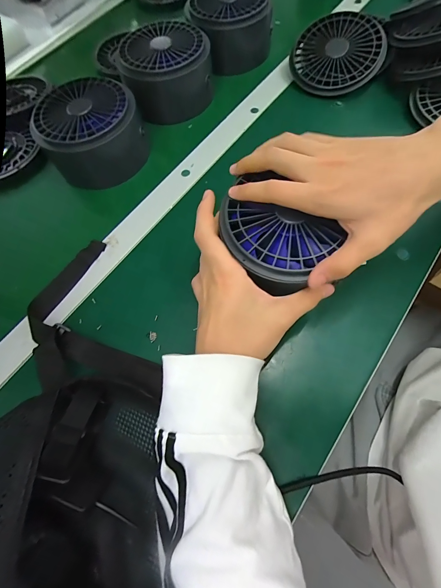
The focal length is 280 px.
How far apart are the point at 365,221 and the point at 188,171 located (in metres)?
0.26

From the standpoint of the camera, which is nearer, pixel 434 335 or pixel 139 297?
pixel 139 297

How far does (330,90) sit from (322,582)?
2.684 ft

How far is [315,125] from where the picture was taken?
1.394 feet

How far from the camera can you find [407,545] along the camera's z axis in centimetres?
31.6

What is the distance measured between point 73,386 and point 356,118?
0.51m

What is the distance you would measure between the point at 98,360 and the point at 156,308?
79 millimetres

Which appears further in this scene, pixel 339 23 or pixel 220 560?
pixel 339 23

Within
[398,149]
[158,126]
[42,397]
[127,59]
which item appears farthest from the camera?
[158,126]

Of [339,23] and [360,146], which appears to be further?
[339,23]

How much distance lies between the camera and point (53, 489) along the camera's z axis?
0.22m

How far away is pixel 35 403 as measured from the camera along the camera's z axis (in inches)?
9.90

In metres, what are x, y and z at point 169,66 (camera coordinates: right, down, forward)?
(-0.068, -0.302, 0.374)

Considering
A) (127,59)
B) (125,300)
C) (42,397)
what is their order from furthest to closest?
1. (127,59)
2. (125,300)
3. (42,397)

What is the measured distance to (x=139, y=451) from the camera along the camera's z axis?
26.4 cm

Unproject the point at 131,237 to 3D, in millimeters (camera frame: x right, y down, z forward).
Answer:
(-113, -71, 356)

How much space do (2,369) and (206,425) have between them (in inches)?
9.55

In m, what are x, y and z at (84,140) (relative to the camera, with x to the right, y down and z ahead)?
(-0.164, -0.185, 0.339)

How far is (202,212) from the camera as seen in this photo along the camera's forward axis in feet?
0.81

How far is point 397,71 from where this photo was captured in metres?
0.39

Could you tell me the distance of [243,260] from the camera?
0.26m

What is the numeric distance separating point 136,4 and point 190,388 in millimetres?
741

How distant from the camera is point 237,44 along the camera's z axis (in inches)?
17.45
